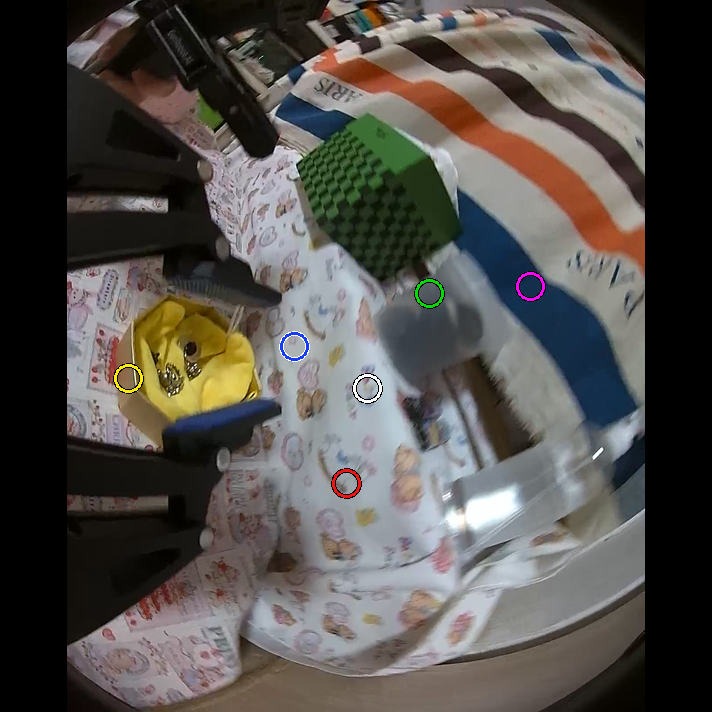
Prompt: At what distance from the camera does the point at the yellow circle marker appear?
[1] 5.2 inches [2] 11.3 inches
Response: [1] 5.2 inches

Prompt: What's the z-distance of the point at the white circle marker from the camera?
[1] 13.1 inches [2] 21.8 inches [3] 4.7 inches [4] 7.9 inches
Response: [4] 7.9 inches

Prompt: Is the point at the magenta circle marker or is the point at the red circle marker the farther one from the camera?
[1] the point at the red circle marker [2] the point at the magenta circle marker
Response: [2] the point at the magenta circle marker

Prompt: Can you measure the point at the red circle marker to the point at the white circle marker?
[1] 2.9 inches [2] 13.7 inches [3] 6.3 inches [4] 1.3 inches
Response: [1] 2.9 inches

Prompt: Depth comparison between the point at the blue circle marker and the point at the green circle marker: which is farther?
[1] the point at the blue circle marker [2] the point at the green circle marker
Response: [1] the point at the blue circle marker

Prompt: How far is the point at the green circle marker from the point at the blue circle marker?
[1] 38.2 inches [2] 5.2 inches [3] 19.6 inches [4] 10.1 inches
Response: [2] 5.2 inches

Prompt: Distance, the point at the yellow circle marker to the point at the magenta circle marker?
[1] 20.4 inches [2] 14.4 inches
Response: [2] 14.4 inches

